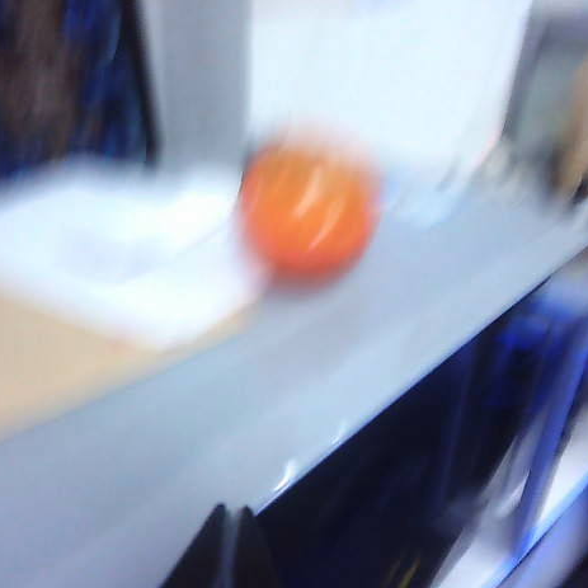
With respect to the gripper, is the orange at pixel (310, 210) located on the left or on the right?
right
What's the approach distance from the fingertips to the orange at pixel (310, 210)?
~0.192 m
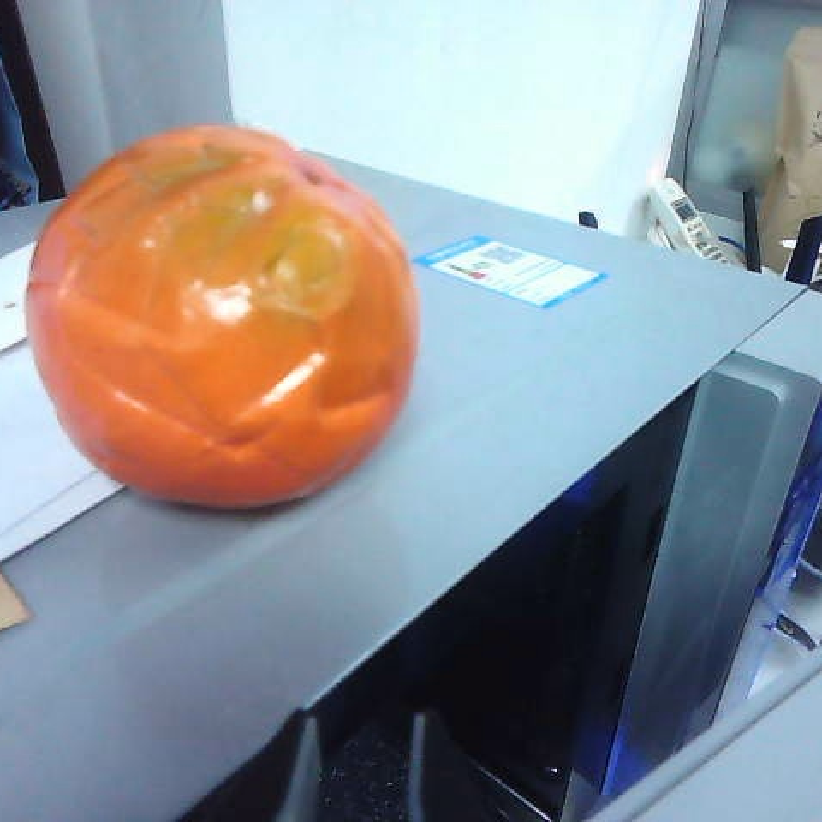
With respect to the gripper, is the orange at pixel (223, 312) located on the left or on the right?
left
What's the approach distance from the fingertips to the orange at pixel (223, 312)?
~0.060 m
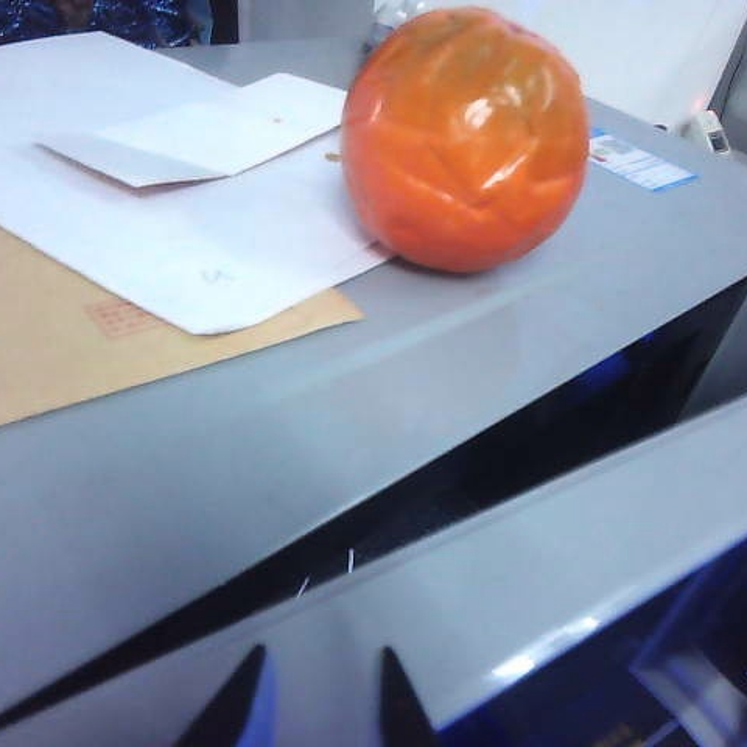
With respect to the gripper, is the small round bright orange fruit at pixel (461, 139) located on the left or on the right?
right
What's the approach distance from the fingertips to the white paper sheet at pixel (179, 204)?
~0.164 m
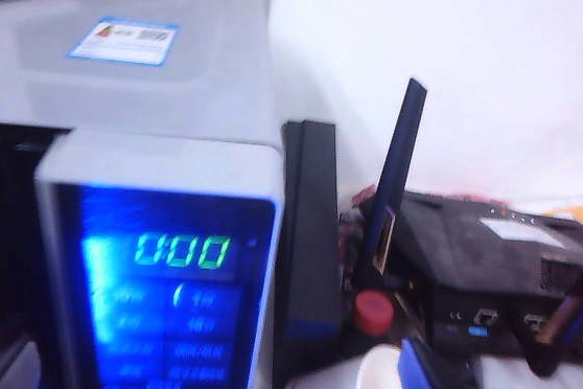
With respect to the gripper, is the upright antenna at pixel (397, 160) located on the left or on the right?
right
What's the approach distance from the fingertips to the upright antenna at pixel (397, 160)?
~0.273 m
